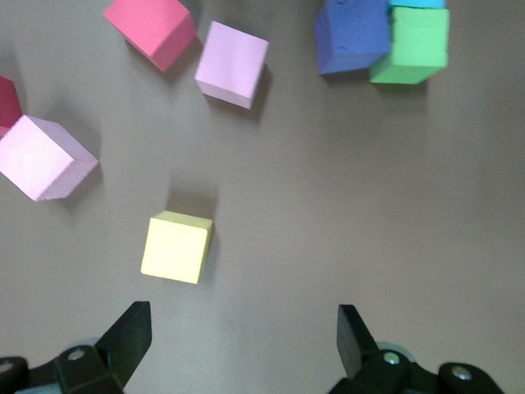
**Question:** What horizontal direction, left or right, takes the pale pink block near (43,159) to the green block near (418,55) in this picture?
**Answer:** right

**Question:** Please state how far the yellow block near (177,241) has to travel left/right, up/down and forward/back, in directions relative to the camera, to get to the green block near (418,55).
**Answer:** right by 254 millimetres, up by 197 millimetres, forward by 3 millimetres

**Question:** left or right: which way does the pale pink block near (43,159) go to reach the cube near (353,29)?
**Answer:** right

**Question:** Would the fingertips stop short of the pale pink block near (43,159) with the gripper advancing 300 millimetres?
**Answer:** no

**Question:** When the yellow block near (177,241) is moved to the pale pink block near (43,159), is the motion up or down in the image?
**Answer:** up

